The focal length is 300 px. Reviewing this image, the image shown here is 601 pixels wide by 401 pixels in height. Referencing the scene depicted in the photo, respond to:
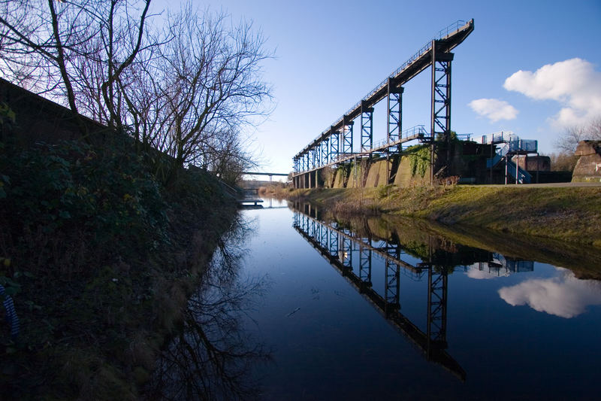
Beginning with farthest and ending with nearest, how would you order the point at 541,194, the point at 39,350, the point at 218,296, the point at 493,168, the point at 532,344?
the point at 493,168
the point at 541,194
the point at 218,296
the point at 532,344
the point at 39,350

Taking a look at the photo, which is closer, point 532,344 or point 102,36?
point 532,344

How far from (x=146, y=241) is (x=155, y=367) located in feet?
9.89

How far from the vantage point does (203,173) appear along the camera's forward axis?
17.9 meters

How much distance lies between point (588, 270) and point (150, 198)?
1060cm

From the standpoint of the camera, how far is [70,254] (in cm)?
421

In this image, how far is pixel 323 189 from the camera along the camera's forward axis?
156 ft

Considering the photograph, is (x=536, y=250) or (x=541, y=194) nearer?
(x=536, y=250)

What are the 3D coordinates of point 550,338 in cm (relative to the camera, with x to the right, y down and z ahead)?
(371, 205, 452)

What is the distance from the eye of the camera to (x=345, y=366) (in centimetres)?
390

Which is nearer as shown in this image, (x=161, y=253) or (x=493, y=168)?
(x=161, y=253)

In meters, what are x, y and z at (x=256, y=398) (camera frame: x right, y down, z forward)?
(-0.49, 2.19, 3.37)

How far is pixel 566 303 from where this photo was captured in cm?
583

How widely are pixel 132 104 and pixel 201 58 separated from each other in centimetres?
267

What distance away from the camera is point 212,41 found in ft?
32.2

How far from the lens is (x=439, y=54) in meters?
23.8

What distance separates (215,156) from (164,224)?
726cm

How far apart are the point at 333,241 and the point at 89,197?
9.91m

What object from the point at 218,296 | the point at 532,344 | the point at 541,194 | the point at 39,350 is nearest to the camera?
the point at 39,350

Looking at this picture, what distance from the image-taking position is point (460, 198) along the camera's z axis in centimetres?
1794

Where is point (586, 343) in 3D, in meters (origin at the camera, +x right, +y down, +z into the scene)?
(4.11, 2.05, 4.37)

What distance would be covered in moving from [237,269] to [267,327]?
144 inches

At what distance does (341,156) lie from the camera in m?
42.2
